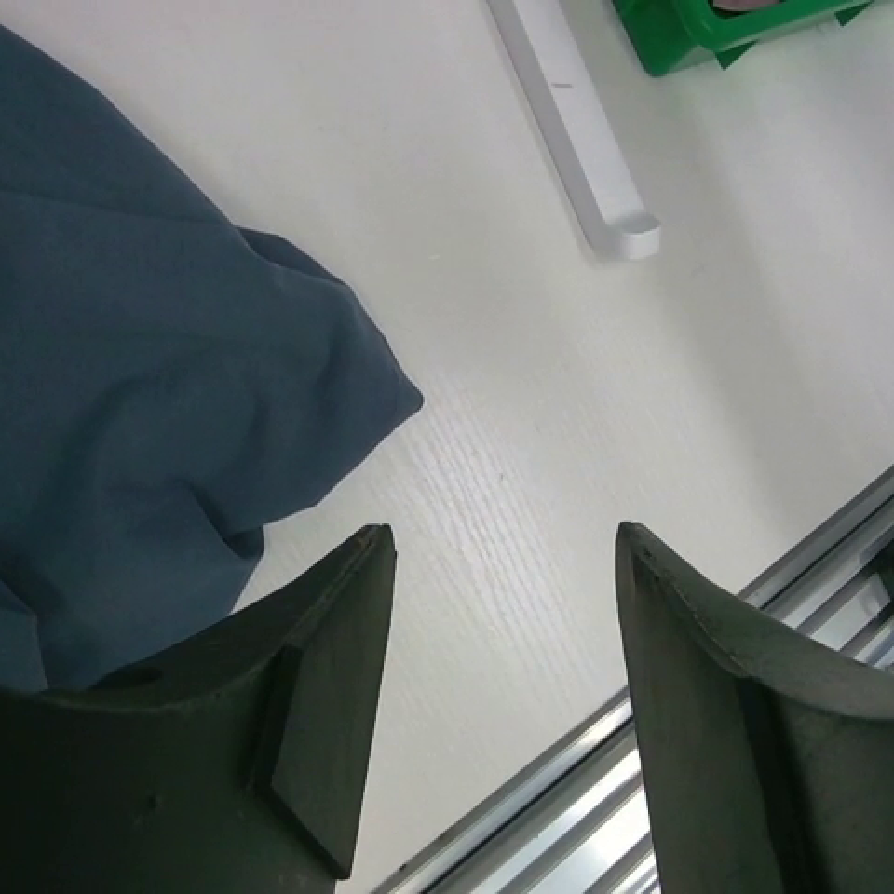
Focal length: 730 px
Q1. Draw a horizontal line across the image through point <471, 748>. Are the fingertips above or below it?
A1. above

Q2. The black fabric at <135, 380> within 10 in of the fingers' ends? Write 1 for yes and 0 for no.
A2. 1

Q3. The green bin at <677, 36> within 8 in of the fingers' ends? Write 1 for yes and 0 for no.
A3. 0

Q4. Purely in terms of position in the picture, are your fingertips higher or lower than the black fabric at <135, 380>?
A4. lower

